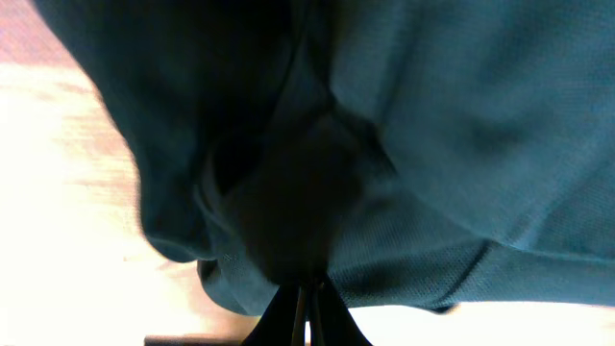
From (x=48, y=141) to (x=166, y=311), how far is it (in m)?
0.232

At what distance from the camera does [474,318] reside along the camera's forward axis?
31.4cm

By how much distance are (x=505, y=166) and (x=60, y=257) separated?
1.067 feet

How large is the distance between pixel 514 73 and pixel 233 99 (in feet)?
0.394

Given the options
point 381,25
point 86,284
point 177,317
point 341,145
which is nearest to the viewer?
point 381,25

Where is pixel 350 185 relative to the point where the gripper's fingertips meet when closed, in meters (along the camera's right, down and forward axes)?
(0.021, -0.028, 0.055)

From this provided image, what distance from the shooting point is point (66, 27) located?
0.124 metres

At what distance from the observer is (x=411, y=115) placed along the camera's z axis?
0.142 metres

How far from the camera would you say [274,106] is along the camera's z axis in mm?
144

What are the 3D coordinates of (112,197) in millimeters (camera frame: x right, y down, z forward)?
(-124, 15, 197)

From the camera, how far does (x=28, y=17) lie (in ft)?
0.397

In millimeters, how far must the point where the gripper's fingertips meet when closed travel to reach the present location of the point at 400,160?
83

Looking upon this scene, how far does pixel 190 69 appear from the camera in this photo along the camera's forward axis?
132 millimetres

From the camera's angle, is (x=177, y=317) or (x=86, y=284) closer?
(x=86, y=284)

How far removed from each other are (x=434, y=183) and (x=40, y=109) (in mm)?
198

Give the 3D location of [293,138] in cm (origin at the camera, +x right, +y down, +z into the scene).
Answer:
(-0.7, -1.6, 14.6)

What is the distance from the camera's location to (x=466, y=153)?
0.148 m

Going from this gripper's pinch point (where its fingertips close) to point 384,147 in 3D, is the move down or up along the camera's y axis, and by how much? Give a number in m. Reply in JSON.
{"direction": "up", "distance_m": 0.046}

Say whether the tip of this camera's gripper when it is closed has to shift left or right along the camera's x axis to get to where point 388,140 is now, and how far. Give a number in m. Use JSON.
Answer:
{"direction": "right", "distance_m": 0.039}

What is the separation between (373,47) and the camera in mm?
127

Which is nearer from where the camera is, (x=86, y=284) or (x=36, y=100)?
(x=36, y=100)

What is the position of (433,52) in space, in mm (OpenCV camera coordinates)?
(52, -50, 128)

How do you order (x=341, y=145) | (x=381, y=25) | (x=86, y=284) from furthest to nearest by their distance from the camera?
(x=86, y=284) > (x=341, y=145) > (x=381, y=25)

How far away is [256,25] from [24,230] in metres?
0.238

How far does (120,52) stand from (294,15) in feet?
0.243

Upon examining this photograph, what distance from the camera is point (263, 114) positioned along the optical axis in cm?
14.6

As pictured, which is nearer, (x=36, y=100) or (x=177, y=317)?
(x=36, y=100)
